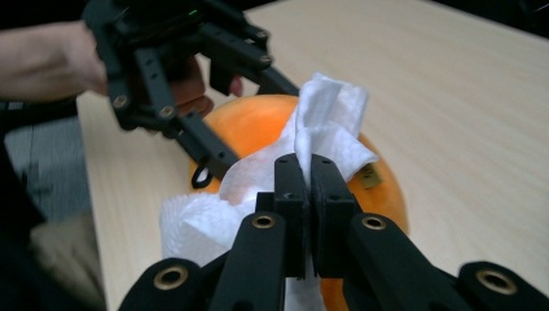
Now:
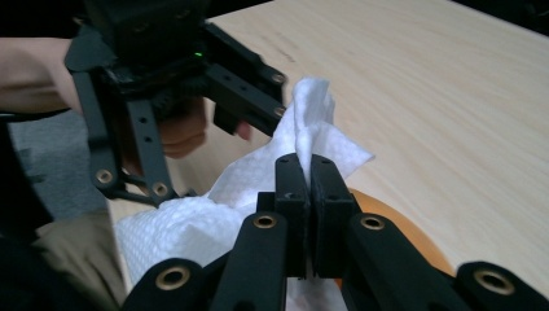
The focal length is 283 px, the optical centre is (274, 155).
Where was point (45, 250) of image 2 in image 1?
[38, 253]
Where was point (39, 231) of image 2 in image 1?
[34, 234]
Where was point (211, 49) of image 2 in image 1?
moved
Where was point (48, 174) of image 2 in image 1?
[55, 185]
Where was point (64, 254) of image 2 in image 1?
[54, 255]
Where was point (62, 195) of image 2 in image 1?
[68, 205]
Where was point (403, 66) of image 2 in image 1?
[375, 66]
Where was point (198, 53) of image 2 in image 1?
moved
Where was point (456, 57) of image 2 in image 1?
[427, 55]
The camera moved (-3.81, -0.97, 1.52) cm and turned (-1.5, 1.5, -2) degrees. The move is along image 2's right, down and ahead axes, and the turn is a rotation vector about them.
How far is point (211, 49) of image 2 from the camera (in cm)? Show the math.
In image 1: it moved, so can't triangulate
Estimated depth ~ 19.2 cm
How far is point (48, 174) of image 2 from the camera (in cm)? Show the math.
In image 1: (55, 185)
Lens distortion: small
With the camera's turn undone = (55, 185) rotated by (1.5, -1.5, 2) degrees = (43, 170)
Shift in x = 43 - 48 = -5 px, too small to triangulate
Estimated depth ~ 111.7 cm
